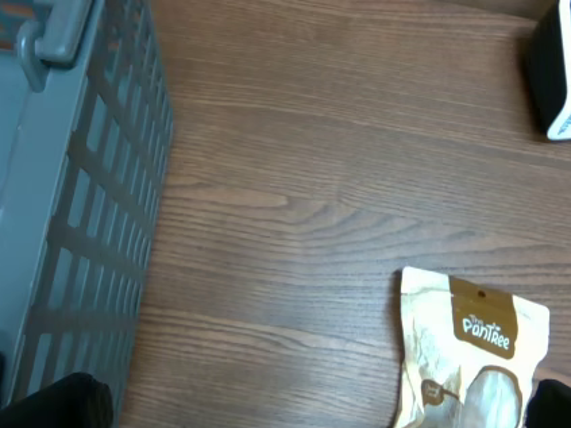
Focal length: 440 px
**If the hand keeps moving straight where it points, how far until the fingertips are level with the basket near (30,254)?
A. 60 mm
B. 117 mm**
A.

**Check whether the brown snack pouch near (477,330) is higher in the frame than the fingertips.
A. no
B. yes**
B.

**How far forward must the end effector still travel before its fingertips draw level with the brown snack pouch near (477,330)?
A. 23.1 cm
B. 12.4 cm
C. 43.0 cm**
A.

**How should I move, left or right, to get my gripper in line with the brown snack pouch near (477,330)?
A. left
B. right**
B.

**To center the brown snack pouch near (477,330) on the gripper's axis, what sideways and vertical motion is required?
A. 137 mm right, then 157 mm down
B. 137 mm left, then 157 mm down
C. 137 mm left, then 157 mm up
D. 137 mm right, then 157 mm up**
A.

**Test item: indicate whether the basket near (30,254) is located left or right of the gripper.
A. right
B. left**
B.

